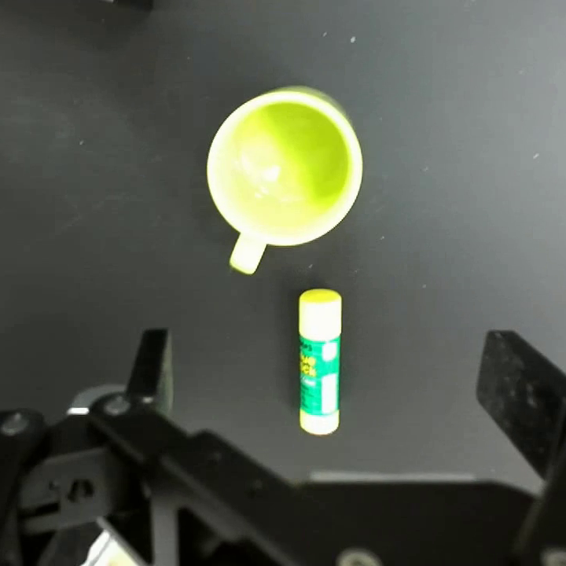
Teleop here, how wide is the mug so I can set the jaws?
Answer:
around 8.6 centimeters
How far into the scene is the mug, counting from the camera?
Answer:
around 37.6 centimeters
